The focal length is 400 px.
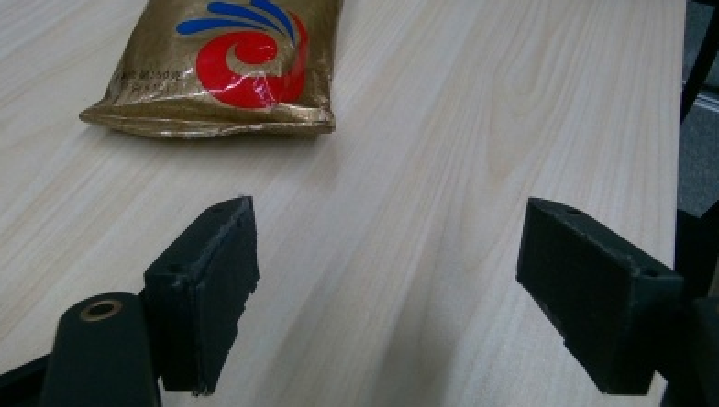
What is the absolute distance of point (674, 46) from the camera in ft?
0.691

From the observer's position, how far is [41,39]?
18.3 centimetres

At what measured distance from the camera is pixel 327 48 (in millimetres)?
177

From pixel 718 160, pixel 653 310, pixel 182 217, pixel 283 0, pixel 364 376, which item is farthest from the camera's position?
pixel 718 160

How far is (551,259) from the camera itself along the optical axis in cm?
8.3

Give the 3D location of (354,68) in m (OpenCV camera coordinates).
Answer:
(-0.002, -0.064, 0.186)

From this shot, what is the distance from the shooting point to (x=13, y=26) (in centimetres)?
18.6

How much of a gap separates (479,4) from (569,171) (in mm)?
113

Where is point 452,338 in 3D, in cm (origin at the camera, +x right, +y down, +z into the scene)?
(3.0, 4.3, 12.7)

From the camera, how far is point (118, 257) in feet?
0.437

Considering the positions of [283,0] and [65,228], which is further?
[283,0]

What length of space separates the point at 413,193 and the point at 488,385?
0.070 m

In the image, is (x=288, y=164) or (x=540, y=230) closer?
(x=540, y=230)

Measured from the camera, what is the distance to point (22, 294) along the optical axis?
0.125 meters

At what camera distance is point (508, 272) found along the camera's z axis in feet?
0.460

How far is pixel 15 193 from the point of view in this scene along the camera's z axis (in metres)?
0.142

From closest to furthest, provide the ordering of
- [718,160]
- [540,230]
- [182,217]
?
[540,230] < [182,217] < [718,160]

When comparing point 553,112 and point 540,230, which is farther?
point 553,112

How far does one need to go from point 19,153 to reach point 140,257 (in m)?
0.072

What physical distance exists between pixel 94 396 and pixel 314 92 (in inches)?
5.17

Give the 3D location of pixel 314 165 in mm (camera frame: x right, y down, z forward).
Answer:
(-18, -15, 157)

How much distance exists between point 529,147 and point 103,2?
0.728 ft

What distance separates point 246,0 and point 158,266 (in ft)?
0.468
